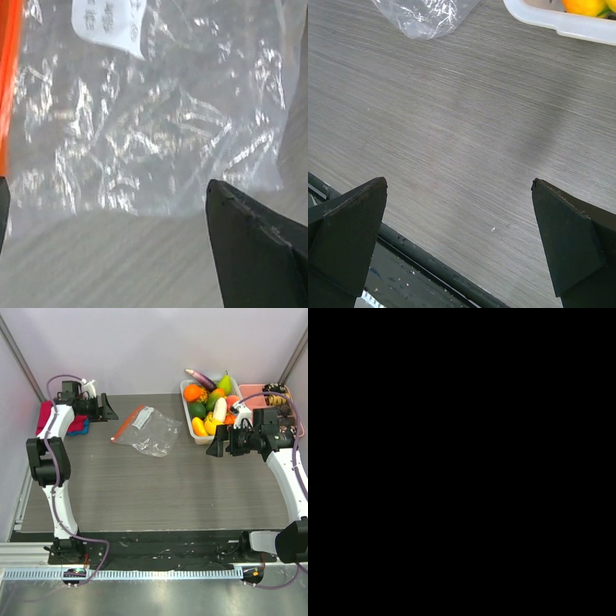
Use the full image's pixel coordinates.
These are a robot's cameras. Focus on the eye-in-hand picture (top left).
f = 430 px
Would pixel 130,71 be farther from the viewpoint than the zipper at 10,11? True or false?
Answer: True.
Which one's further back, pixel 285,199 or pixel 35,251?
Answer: In this photo, of pixel 285,199 and pixel 35,251, the more distant one is pixel 285,199.
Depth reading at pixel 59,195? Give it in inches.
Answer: The distance between the lens and pixel 59,195 is 10.7 inches.
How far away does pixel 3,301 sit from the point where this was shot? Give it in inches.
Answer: The depth of pixel 3,301 is 10.0 inches.
